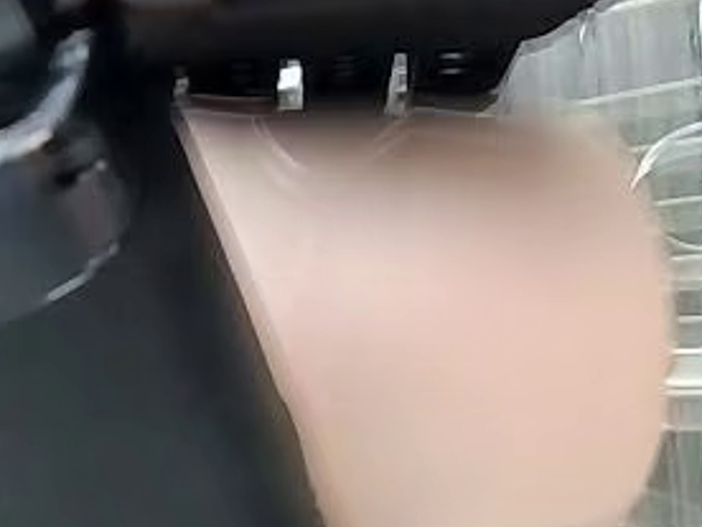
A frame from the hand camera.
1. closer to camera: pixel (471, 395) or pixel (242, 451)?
pixel (242, 451)
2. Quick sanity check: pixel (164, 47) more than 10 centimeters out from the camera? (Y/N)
N
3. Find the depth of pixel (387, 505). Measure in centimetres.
9.0 centimeters
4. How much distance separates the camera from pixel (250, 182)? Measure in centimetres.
8.7 centimeters
